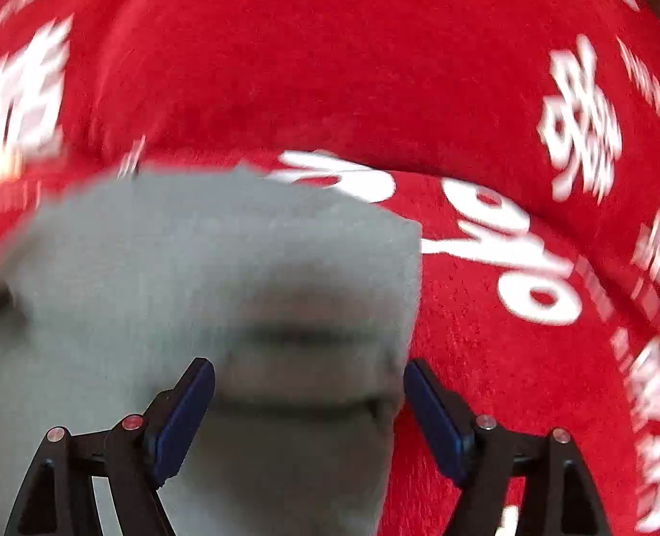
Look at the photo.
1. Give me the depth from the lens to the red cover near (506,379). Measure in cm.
16.0 cm
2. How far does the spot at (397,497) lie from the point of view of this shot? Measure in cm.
11.0 cm
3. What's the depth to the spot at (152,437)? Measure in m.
0.061 m
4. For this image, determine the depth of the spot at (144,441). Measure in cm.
5.9 cm
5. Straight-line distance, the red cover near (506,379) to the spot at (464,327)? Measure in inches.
1.9 in
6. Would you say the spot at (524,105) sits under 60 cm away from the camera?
Yes
